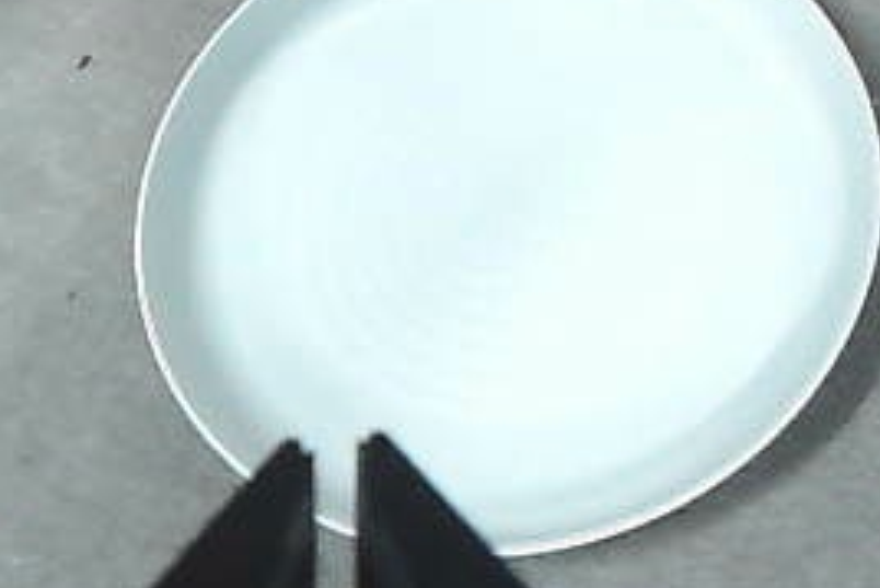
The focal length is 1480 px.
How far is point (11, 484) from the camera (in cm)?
38.3
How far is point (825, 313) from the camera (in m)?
0.337
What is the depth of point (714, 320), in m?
0.349
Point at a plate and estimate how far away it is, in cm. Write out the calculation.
Position in the image: (517, 182)
Endpoints: (148, 164), (873, 265)
Size in pixels = sqrt((873 - 148)^2 + (265 - 164)^2) = 732 px
Real size ≈ 18.5 cm
Depth = focal length * real size / size in pixels = 1480 * 18.5 / 732 = 37.4 cm
